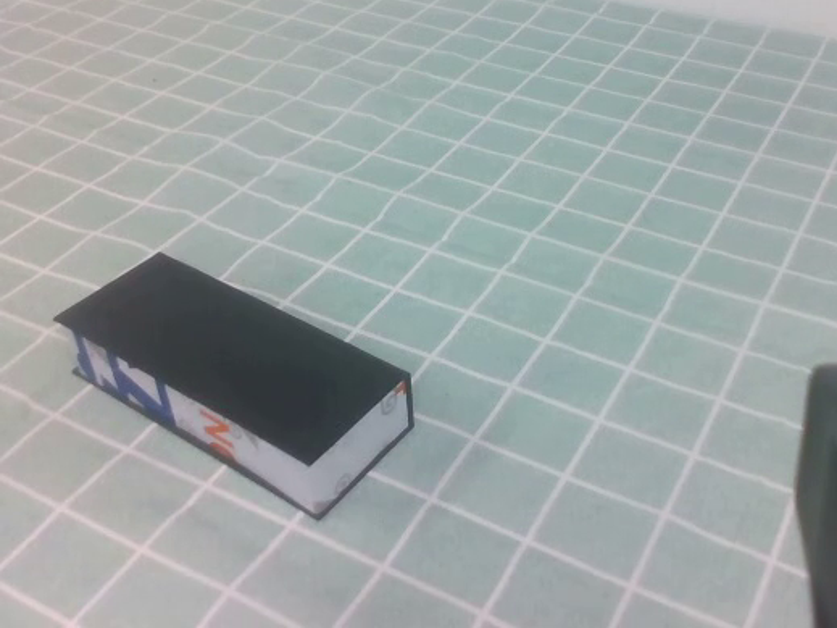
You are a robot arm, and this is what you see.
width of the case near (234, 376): 7.4 cm.
